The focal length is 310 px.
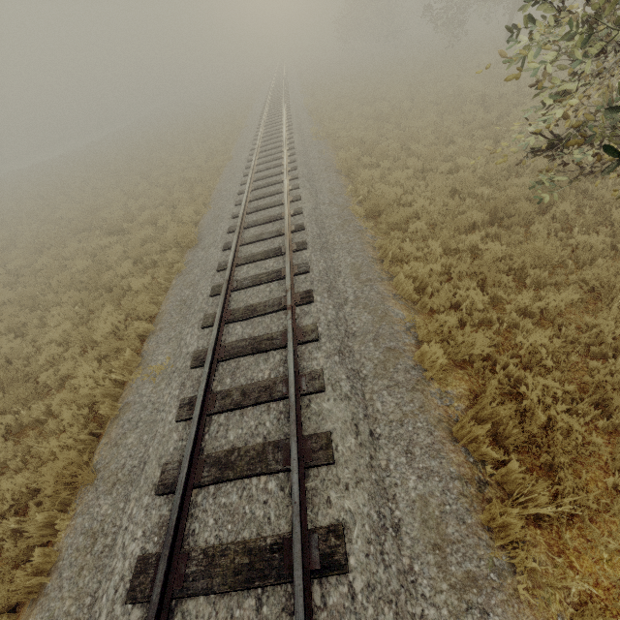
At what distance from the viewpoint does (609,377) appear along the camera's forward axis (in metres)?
4.28

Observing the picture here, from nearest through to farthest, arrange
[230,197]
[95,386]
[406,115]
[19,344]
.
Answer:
[95,386], [19,344], [230,197], [406,115]

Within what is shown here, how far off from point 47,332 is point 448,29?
1322 inches

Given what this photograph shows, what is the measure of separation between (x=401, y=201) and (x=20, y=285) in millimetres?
14779

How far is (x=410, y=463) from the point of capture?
3910 millimetres

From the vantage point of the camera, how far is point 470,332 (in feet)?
17.3

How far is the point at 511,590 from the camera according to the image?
9.77 feet

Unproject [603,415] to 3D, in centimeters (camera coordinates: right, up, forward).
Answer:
(400, -143, 423)

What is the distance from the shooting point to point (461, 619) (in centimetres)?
286

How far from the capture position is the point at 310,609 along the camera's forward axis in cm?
298

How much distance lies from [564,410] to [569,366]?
707mm

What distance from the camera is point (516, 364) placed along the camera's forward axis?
5.11 metres

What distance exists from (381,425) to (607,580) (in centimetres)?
260

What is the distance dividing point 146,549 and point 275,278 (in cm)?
522

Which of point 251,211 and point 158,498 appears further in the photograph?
point 251,211

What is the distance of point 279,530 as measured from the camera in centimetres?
359

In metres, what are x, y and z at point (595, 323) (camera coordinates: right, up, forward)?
(4.45, -0.20, 4.83)

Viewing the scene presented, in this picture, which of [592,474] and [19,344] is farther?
[19,344]

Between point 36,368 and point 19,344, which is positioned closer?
point 36,368

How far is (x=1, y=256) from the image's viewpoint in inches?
584

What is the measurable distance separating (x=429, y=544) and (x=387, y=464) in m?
0.89

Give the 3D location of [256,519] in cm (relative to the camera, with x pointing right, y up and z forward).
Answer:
(-65, -253, 373)

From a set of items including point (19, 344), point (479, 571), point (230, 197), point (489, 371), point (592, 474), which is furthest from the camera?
point (230, 197)
